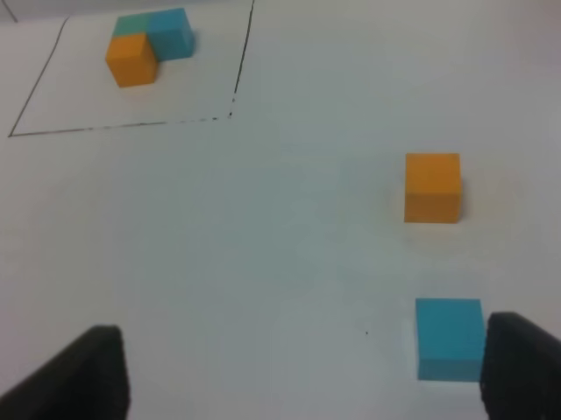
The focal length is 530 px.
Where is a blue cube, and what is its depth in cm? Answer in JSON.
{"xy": [450, 327], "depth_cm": 31.9}
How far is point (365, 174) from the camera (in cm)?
44.0
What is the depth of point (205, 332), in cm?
37.1
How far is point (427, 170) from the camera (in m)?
0.39
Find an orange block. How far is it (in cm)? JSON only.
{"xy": [433, 175], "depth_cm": 38.2}
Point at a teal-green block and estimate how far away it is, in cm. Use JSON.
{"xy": [133, 24], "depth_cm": 54.3}
